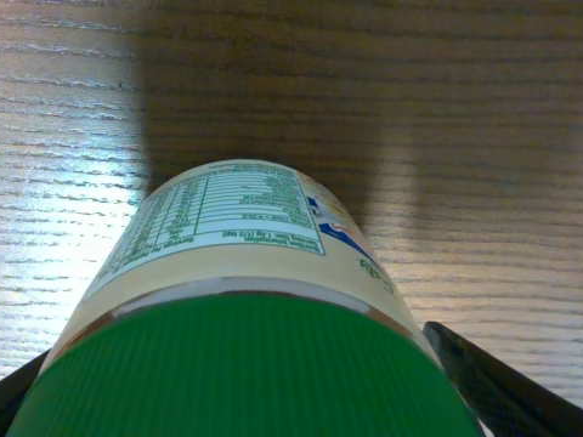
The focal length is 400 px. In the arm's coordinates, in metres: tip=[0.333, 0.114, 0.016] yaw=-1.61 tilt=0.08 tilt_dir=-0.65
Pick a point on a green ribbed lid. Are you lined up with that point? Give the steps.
Green ribbed lid: at (228, 364)
Where the gripper would land: (249, 296)
Gap right in the image ~ -0.004 m
Gap up in the image ~ 0.036 m, ignoring height (the point only appears below the landing spot because of the viewpoint)
Image right, in the arm's axes = (cos(yaw), sin(yaw)) = (cos(-1.61), sin(-1.61)) = (-0.039, -0.999)
Image up, in the arm's axes = (-sin(yaw), cos(yaw)) = (0.999, -0.039)
Move = gap right * image right + gap up * image up = -0.004 * (-0.039, -0.999) + 0.036 * (0.999, -0.039) = (0.036, 0.003) m
Goal = tip + move = (0.333, 0.114) + (0.036, 0.003) = (0.369, 0.117) m
Length of the move = sqrt(0.036**2 + 0.003**2) = 0.036 m
Lined up (within 0.02 m)? 0.036 >= 0.02, so no
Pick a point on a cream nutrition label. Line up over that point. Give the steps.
Cream nutrition label: at (235, 205)
Where the gripper would land: (249, 296)
Gap right in the image ~ -0.004 m
Gap up in the image ~ 0.042 m
Image right, in the arm's axes = (cos(yaw), sin(yaw)) = (cos(-1.61), sin(-1.61)) = (-0.039, -0.999)
Image up, in the arm's axes = (-sin(yaw), cos(yaw)) = (0.999, -0.039)
Move = gap right * image right + gap up * image up = -0.004 * (-0.039, -0.999) + 0.042 * (0.999, -0.039) = (0.042, 0.002) m
Goal = tip + move = (0.333, 0.114) + (0.042, 0.002) = (0.375, 0.116) m
Length of the move = sqrt(0.042**2 + 0.002**2) = 0.042 m
Lined up before moving (within 0.02 m)? 0.042 >= 0.02, so no
